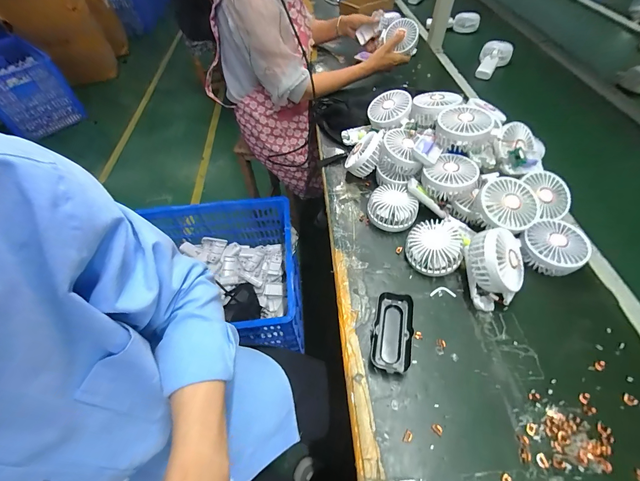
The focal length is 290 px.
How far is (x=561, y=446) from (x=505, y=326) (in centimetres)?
14.2

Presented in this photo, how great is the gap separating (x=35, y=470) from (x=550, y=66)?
130.8 cm

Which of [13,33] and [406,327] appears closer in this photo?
[406,327]

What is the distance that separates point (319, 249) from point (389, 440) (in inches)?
43.31

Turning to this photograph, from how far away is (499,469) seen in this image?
328 mm

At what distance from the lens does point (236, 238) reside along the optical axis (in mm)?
1146

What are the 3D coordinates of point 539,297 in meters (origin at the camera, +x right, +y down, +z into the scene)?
(0.326, 0.085, 0.437)

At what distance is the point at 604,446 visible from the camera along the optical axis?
329mm

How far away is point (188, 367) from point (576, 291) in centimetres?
53.8

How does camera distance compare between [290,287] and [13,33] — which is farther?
[13,33]

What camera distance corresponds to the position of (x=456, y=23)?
1024 millimetres

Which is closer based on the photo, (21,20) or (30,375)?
(30,375)

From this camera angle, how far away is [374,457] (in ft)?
1.122

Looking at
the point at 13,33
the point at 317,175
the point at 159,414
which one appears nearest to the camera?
the point at 159,414

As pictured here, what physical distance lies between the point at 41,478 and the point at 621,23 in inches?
69.58

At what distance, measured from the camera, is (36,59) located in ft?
5.768

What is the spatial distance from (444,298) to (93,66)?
104.71 inches

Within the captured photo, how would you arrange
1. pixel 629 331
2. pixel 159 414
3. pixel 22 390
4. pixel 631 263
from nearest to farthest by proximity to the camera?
pixel 22 390 → pixel 159 414 → pixel 629 331 → pixel 631 263

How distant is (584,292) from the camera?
433 mm

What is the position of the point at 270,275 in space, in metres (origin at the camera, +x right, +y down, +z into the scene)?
(-0.183, 0.129, 1.077)

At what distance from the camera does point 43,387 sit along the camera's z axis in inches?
8.54

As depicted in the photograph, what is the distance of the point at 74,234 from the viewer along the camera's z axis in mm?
213

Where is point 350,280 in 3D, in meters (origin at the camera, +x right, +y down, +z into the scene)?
(0.050, 0.065, 0.484)
